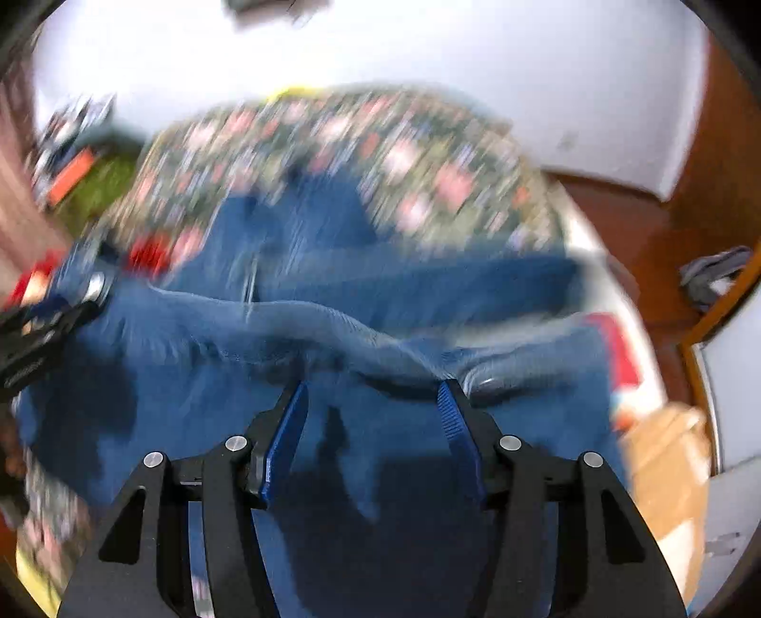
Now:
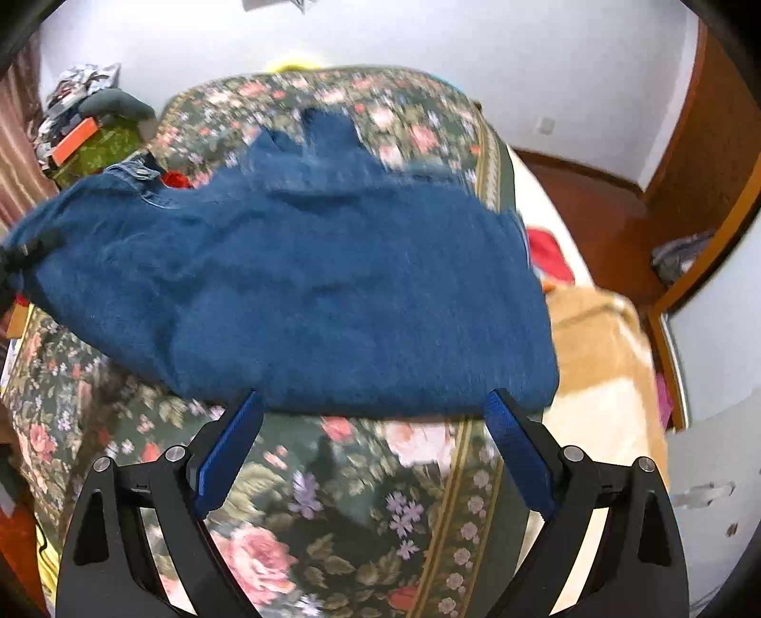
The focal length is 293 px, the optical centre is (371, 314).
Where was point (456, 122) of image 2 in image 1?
[496, 158]
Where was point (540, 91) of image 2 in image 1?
[559, 103]
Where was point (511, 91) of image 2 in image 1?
[529, 104]
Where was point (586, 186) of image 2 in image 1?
[611, 203]
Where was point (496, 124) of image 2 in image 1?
[515, 141]
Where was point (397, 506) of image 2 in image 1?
out of view
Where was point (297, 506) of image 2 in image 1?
out of view
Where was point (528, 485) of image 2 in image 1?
on the gripper
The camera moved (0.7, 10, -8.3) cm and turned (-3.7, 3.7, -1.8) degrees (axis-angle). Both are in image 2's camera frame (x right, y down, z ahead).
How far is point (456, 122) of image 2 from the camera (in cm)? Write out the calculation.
Match in image 1: (496, 158)
Lens distortion: too large to triangulate
Depth: about 41.3 cm
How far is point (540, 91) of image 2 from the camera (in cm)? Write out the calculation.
Match in image 1: (559, 103)
Lens distortion: too large to triangulate
Depth: about 92.9 cm
